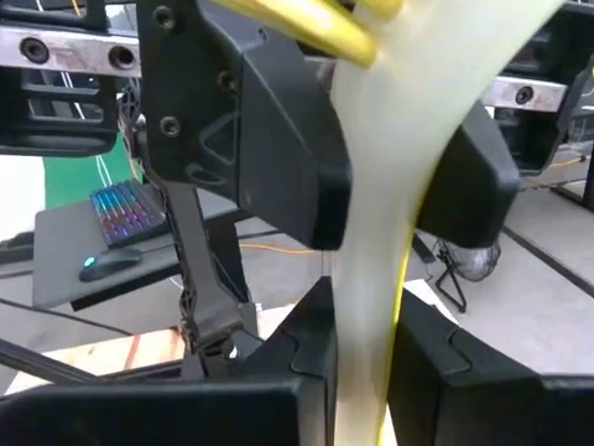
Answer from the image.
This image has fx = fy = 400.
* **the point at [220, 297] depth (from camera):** 570 mm
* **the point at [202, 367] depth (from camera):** 620 mm
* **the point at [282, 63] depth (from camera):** 70 mm
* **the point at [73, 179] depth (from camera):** 3198 mm
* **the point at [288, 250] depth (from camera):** 2816 mm
